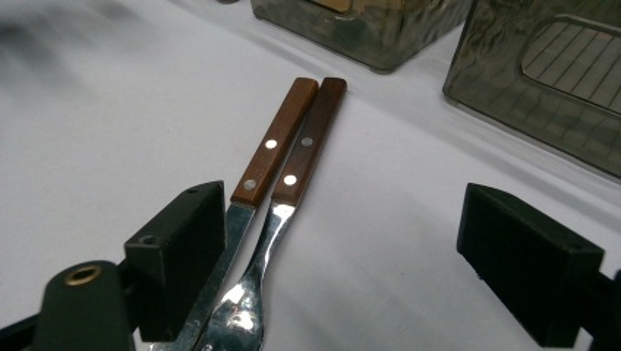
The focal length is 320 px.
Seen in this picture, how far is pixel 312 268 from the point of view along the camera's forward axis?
135 millimetres

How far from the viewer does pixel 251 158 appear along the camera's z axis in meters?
0.176

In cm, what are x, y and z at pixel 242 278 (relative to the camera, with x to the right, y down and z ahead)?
(-2.7, 4.2, 13.0)

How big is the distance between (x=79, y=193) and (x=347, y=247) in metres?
0.143

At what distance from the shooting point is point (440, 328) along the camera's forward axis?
0.118 m

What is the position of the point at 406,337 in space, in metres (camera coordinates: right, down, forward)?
(0.036, 0.059, 0.117)

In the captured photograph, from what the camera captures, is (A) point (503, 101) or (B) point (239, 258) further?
(A) point (503, 101)

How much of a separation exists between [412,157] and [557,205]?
0.230ft

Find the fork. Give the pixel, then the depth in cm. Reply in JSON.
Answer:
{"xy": [274, 220], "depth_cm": 14.5}

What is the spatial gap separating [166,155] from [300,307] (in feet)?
0.378

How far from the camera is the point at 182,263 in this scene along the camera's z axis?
70mm

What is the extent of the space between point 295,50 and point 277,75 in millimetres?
35

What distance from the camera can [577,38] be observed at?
0.237m

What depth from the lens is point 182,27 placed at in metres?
0.279

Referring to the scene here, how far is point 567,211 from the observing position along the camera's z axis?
14.7cm

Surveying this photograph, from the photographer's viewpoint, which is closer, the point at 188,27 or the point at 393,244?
the point at 393,244

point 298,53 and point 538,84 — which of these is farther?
point 298,53

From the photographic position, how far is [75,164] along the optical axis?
18.0cm
